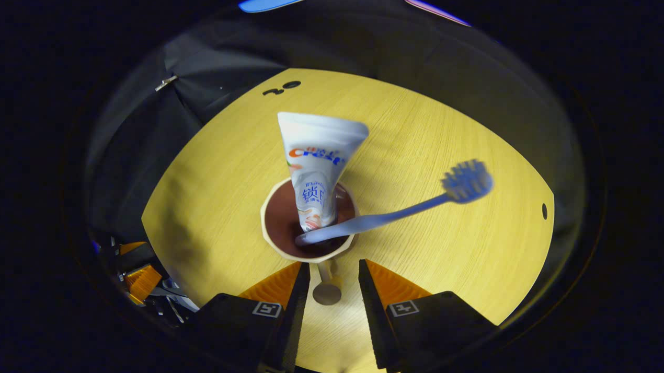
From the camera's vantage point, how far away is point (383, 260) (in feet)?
0.635

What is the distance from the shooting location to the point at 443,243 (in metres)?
0.191

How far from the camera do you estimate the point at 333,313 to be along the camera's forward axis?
0.167 m

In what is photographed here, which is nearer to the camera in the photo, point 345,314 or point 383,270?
point 383,270

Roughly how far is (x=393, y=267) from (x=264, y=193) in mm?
225

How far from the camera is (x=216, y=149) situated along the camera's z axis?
31.0cm

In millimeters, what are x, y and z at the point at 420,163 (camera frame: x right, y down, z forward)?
(144, -44, 245)

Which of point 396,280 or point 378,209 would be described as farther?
point 378,209

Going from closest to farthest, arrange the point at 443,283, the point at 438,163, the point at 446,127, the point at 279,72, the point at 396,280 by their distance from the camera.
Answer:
the point at 396,280, the point at 443,283, the point at 438,163, the point at 446,127, the point at 279,72

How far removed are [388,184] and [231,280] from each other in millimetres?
303

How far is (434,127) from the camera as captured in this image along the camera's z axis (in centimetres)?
27.5

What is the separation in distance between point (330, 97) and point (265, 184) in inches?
10.10

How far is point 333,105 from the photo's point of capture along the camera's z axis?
320 mm

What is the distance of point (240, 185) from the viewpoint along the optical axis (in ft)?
0.858

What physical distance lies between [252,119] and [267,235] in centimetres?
33.6

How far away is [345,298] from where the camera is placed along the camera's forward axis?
177 mm

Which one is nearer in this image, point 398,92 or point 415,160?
point 415,160

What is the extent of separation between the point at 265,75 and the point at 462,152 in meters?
0.643

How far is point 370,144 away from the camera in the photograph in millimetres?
268

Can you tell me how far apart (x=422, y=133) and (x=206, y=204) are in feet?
1.425

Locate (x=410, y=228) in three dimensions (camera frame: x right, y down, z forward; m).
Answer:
(0.107, 0.065, 0.207)

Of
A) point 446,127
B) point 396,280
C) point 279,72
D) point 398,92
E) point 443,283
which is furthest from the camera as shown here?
point 279,72

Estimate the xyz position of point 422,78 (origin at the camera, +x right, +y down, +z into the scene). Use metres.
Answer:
(0.206, -0.284, 0.265)
